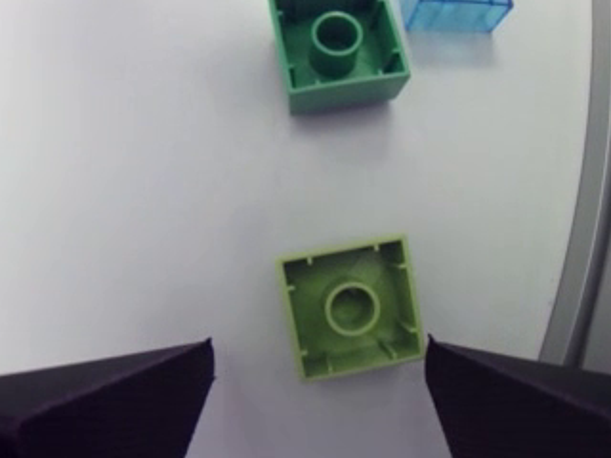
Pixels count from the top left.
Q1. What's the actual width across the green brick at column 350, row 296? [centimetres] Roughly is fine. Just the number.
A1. 3

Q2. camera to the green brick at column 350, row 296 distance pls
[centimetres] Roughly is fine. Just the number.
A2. 11

